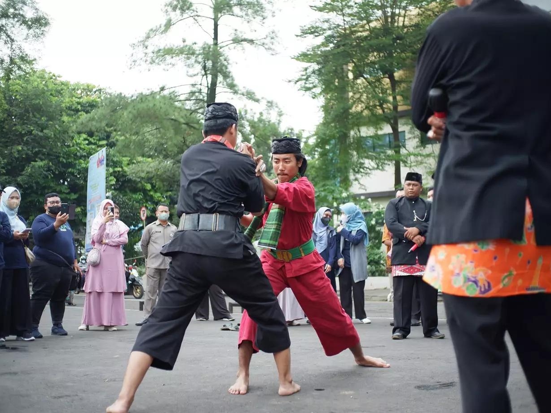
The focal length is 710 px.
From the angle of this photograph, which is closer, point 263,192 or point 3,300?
point 263,192

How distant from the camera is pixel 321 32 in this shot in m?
27.2

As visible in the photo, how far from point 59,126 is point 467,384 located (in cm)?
4138

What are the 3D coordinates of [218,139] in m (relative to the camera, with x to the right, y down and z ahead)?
(-0.41, -0.47, 5.07)

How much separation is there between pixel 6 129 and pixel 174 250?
38229 millimetres

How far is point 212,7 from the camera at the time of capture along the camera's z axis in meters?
28.6

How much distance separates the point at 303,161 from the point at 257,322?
5.64 ft

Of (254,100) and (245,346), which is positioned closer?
(245,346)

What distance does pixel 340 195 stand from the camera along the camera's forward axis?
2688cm

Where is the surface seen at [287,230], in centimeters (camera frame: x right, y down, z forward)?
(10, 19, 584)

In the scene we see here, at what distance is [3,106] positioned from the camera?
27.7 meters

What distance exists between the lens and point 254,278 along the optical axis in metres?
4.87

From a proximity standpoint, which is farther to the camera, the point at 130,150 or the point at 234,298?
the point at 130,150

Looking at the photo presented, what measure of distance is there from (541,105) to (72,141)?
4301 centimetres

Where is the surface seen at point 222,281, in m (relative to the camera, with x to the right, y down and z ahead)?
(-0.35, 0.50, 4.77)

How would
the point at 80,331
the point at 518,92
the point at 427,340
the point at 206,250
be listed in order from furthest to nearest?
the point at 80,331, the point at 427,340, the point at 206,250, the point at 518,92

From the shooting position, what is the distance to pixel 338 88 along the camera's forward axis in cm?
2661

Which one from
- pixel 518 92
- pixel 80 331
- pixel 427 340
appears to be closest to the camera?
pixel 518 92

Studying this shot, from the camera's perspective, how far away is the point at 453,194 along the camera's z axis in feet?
8.94

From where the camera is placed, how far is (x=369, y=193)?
38.3 meters

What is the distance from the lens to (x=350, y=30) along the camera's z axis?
2702 cm

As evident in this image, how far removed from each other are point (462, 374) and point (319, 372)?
3639mm

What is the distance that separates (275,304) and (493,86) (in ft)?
8.87
